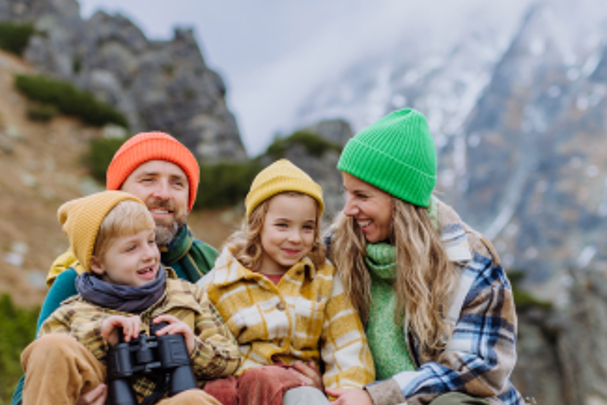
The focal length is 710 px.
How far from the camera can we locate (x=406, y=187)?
3482 mm

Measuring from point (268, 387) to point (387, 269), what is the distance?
86cm

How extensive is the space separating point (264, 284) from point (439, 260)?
0.85 metres

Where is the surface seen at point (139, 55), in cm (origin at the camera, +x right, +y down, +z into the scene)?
(-660, -589, 2922)

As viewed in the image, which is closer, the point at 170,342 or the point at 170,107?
the point at 170,342

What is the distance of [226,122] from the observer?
2739cm

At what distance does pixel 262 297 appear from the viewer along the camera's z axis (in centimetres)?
338

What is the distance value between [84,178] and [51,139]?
1925 millimetres

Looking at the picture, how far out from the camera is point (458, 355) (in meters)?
3.14

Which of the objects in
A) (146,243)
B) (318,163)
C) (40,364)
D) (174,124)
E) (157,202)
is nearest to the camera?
(40,364)

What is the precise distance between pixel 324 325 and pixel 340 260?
13.4 inches

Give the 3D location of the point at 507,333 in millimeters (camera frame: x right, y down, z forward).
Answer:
(934, 600, 3222)

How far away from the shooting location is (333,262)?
3.59 metres

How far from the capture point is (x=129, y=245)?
3.12m

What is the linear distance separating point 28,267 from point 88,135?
21.8ft

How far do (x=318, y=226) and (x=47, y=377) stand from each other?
153 centimetres

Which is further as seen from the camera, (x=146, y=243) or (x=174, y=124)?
(x=174, y=124)

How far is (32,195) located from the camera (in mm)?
15464

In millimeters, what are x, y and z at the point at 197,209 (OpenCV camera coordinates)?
(-2490, 190, 16762)

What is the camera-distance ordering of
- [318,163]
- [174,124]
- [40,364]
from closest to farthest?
1. [40,364]
2. [318,163]
3. [174,124]

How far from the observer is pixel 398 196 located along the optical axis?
3489mm

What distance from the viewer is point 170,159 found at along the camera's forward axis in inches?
154

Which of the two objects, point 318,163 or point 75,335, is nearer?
point 75,335
